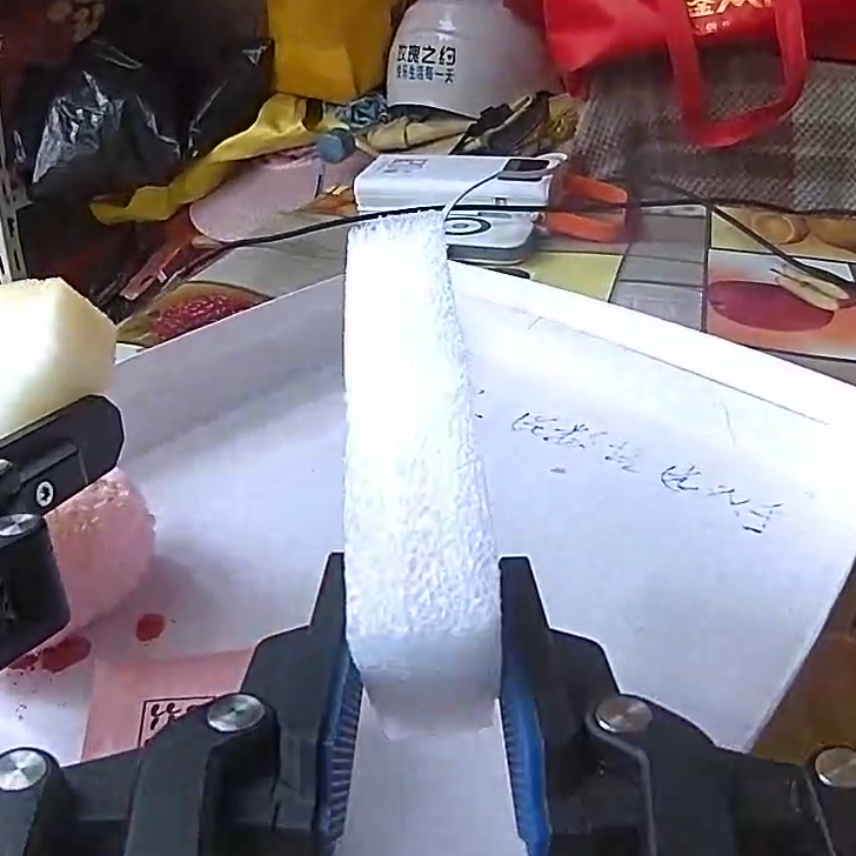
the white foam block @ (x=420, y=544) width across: 0.8 inches
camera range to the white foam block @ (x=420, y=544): 3.9 inches
